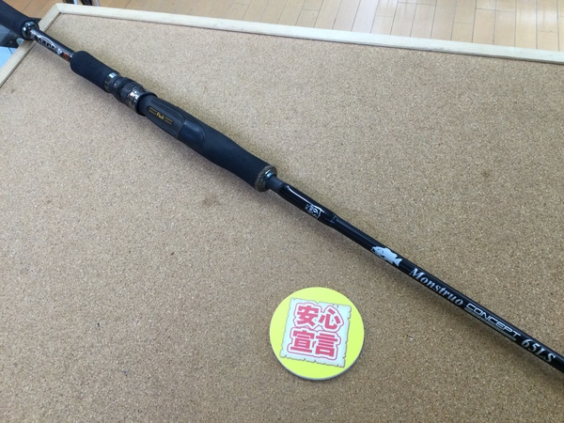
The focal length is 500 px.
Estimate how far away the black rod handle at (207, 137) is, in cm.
52.8
